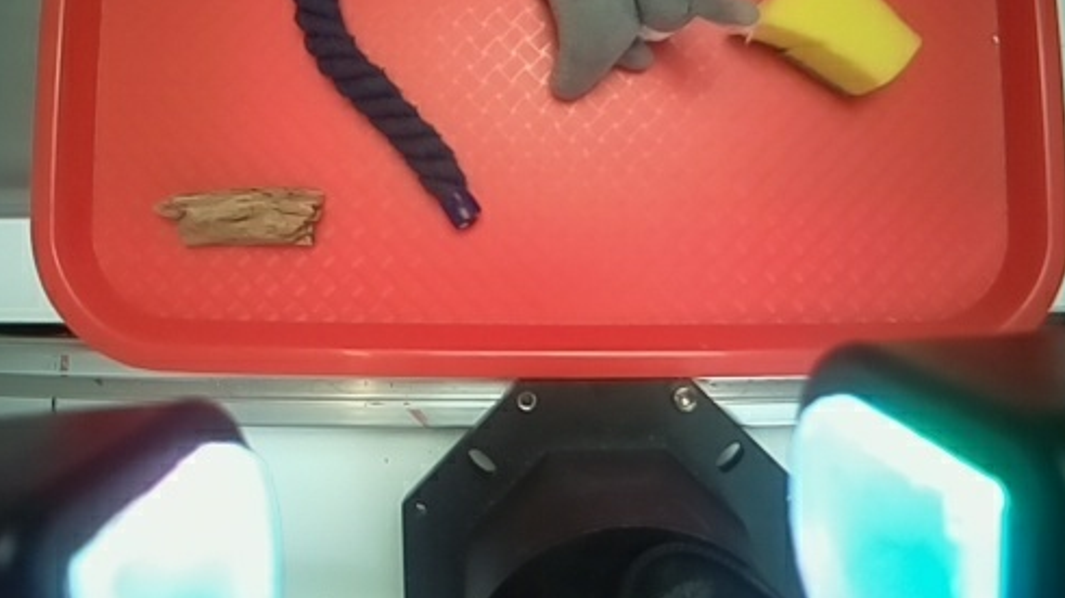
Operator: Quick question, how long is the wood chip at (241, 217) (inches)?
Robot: About 2.4 in, I think.
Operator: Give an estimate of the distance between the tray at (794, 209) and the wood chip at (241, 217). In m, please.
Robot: roughly 0.212 m
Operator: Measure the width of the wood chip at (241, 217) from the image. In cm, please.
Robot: Looks like 2.1 cm.
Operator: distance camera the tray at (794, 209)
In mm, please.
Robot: Around 281 mm.
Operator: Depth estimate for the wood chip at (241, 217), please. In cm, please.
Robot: I'd say 26.4 cm.
